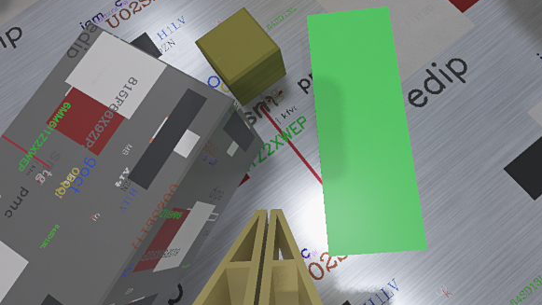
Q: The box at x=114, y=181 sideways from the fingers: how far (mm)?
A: left: 45
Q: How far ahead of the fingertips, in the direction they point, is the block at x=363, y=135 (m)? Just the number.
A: 0.018
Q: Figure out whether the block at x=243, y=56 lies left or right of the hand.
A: left
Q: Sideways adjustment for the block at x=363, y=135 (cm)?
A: right: 3.1
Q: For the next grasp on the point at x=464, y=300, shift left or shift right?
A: right
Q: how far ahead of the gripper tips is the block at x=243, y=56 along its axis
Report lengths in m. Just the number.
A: 0.052
